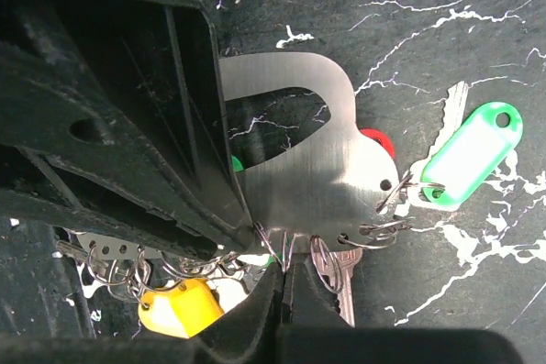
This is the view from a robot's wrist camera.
**Question:** Measure the green-tagged key located at <485, 137> to the yellow key located at <178, 311>, straight line. I need it in cm. Number only.
**Answer:** 15.4

**Question:** Need the green-tagged key located at <485, 137>'s length. I need it in cm. Number only.
**Answer:** 4.9

**Question:** Now determine: the green-tagged key located at <485, 137> or the yellow key located at <178, 311>, which is farther from the camera?
**Answer:** yellow key

**Question:** Is the green-tagged key located at <485, 137> small enough across to fit a 4cm opening? Return a boolean.
**Answer:** True

